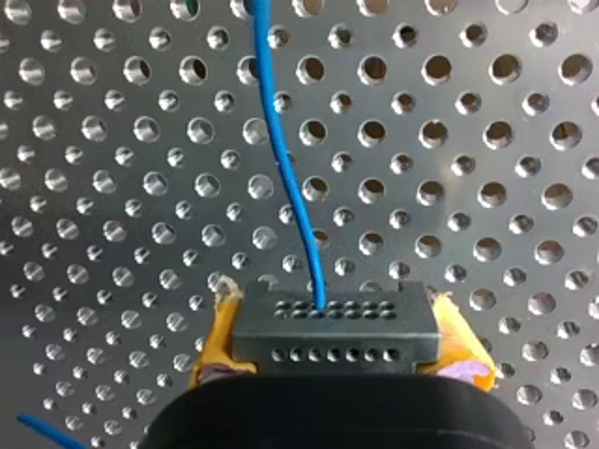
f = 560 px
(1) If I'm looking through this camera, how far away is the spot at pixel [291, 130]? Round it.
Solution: 19 centimeters or so.
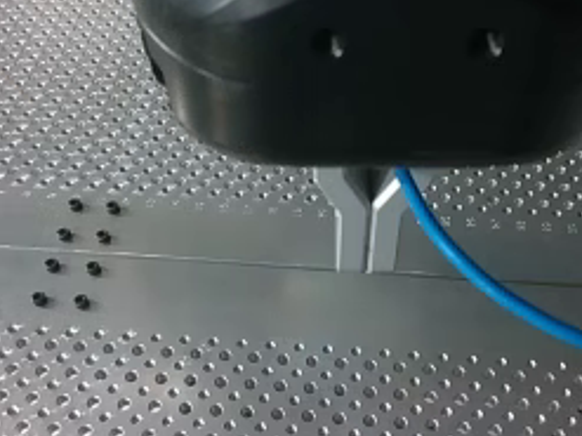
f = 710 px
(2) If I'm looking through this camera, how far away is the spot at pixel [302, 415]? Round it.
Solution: 47 centimeters or so.
